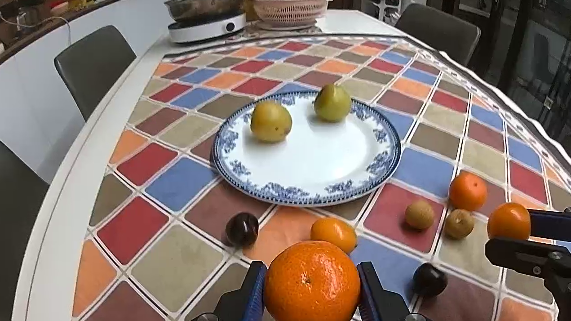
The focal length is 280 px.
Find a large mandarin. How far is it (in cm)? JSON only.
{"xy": [312, 298], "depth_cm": 9.1}
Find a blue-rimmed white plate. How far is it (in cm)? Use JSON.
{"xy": [314, 163], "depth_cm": 29.7}
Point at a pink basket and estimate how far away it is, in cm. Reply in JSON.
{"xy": [290, 8], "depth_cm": 63.2}
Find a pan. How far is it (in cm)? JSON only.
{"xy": [208, 4], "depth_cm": 58.1}
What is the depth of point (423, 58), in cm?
59.2
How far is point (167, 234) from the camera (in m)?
0.235
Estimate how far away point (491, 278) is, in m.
0.205
